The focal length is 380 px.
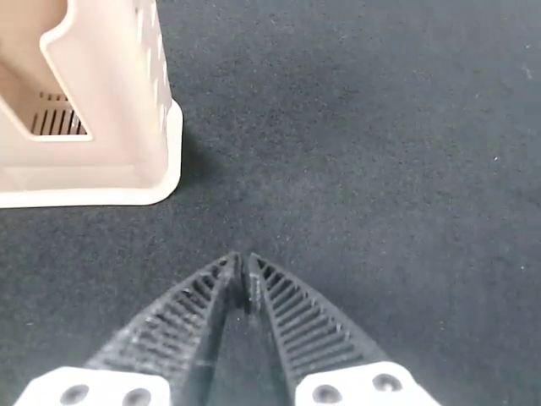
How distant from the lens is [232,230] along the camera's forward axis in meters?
0.195

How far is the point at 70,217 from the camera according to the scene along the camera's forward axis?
0.630 ft

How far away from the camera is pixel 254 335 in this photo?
16.8 centimetres

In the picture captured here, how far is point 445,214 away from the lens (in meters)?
0.208

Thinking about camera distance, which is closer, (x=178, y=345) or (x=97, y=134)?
(x=178, y=345)

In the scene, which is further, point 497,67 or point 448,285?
point 497,67

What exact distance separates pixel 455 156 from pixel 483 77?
0.067m

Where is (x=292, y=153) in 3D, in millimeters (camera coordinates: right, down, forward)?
(15, -25, 216)

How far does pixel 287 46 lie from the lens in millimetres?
249

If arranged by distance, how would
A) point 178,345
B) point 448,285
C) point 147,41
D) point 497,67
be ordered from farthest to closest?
point 497,67 > point 448,285 > point 147,41 > point 178,345

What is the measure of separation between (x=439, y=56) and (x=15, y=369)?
0.291 m

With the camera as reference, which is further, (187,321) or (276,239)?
(276,239)

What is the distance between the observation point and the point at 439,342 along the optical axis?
0.592 feet

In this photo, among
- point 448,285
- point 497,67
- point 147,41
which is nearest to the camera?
point 147,41

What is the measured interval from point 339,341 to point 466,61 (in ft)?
0.771

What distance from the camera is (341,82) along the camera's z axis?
0.240 m

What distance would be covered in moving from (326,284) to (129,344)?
4.61 inches

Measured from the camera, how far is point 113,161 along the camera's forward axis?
16.6cm

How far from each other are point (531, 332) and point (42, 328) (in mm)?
228

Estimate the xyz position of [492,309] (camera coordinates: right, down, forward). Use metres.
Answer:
(0.111, 0.055, 0.188)

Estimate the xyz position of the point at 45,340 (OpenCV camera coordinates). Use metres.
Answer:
(-0.097, 0.062, 0.169)

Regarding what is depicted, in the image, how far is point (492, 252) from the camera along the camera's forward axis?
0.201 metres

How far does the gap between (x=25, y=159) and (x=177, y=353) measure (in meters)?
0.119
